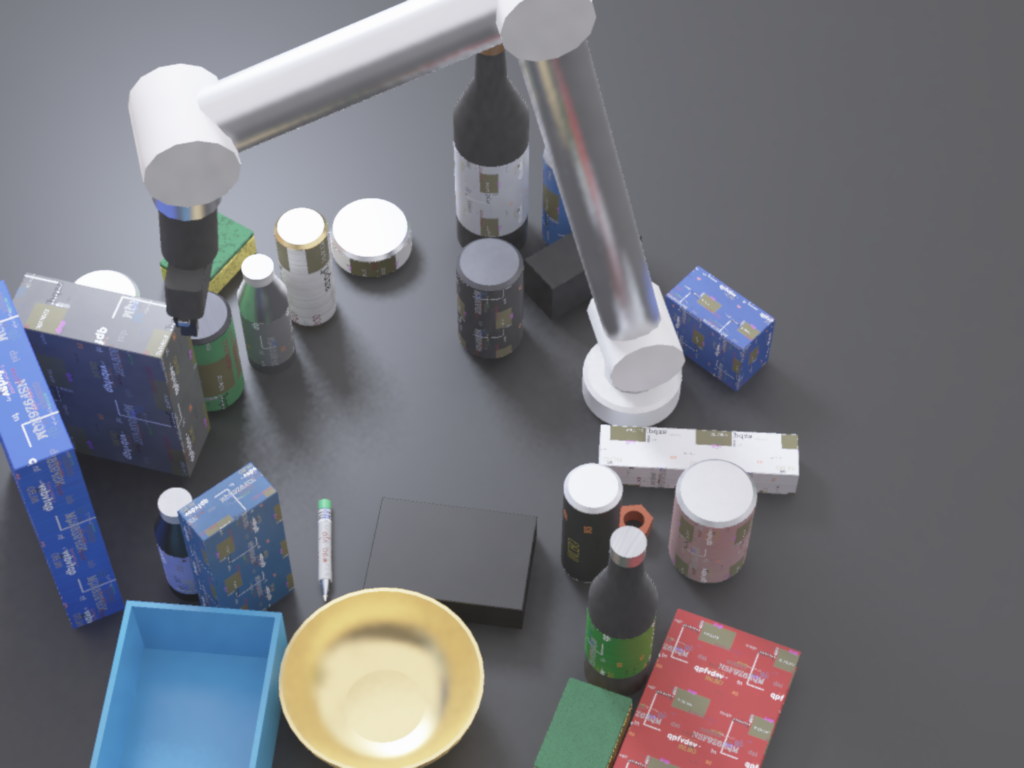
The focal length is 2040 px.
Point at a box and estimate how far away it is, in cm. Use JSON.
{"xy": [238, 543], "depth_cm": 179.5}
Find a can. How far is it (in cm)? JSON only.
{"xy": [306, 265], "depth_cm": 201.3}
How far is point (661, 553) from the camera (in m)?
1.948
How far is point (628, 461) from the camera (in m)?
1.965
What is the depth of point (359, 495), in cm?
198.5
